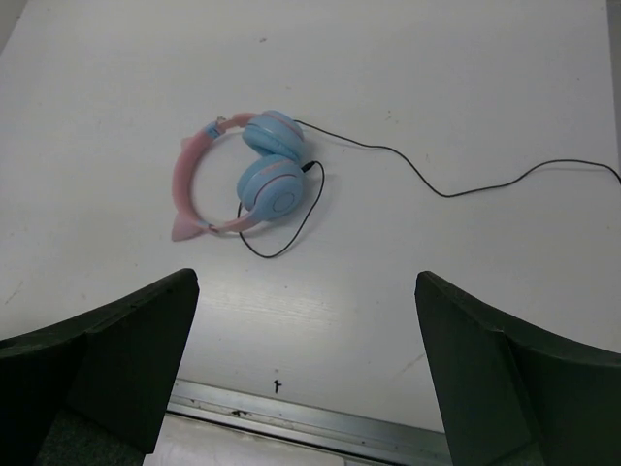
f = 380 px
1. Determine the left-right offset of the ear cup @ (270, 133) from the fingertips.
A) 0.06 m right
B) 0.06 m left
B) 0.06 m left
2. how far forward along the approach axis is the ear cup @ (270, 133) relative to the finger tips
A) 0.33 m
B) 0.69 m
A) 0.33 m
